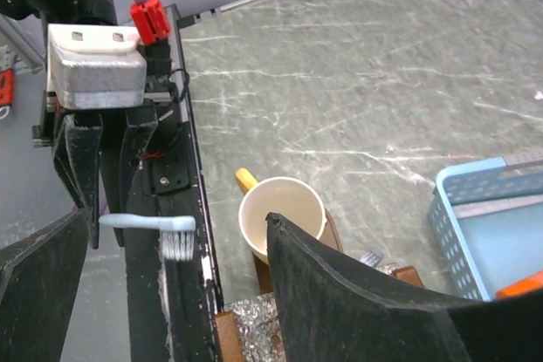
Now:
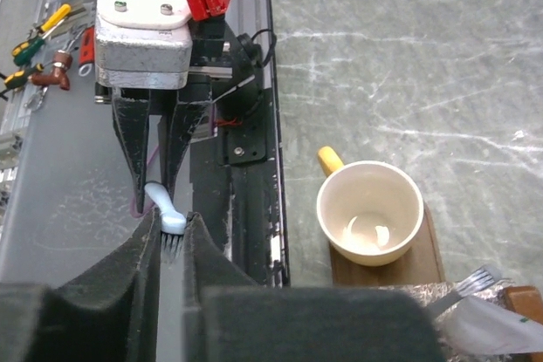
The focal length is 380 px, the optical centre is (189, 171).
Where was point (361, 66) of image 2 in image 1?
[264, 98]
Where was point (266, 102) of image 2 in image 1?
[185, 134]
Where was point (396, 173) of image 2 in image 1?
[301, 185]
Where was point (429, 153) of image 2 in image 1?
[326, 168]
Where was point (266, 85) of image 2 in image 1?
[184, 119]
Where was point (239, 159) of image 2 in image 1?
[165, 188]
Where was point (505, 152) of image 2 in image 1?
[382, 162]
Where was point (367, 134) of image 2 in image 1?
[275, 157]
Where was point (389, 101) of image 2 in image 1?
[290, 127]
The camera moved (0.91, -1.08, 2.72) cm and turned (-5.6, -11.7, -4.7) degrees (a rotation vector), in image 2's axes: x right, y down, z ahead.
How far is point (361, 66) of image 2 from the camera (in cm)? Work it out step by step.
Same point in image 1: (264, 98)
Lens distortion: small
Without the rotation = (264, 98) rotated by (5.6, 11.7, 4.7) degrees = (360, 63)
Shift in y = 63 - 66 = -3 px, too small to triangulate
Depth ≈ 50.5 cm
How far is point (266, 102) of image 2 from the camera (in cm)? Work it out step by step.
Same point in image 1: (185, 134)
Lens distortion: small
Without the rotation = (185, 134) rotated by (5.6, 11.7, 4.7) degrees = (269, 98)
Shift in y = 98 - 102 = -4 px, too small to triangulate
Depth ≈ 54.0 cm
